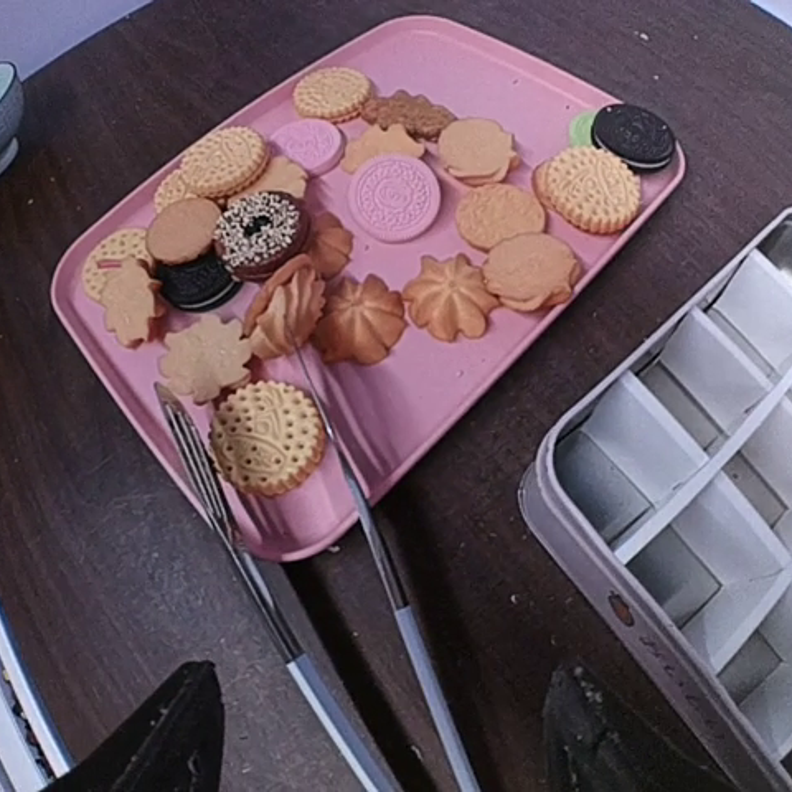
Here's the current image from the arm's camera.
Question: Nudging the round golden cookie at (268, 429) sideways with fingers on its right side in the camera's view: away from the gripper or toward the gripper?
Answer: Away from the gripper.

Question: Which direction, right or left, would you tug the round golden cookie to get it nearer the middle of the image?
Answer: Right.

